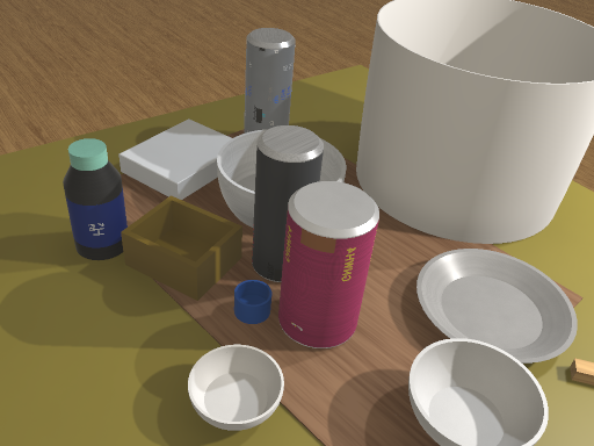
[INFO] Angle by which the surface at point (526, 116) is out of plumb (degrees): 0
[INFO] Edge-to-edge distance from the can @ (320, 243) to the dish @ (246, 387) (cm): 3.6
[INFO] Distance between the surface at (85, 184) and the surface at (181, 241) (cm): 10.7
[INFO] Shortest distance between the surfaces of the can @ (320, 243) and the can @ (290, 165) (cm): 1.4
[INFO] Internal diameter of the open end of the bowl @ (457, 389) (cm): 8.8
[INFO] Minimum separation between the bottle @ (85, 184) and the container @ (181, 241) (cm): 1.3
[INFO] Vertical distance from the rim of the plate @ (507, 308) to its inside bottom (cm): 1.3
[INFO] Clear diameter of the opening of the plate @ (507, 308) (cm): 12.7
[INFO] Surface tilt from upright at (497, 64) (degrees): 1
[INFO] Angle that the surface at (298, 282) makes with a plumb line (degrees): 0
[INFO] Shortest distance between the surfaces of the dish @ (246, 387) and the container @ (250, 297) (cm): 4.1
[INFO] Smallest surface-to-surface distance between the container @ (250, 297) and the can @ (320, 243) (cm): 0.7
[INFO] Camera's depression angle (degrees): 38
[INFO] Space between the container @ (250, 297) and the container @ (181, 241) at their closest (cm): 2.9
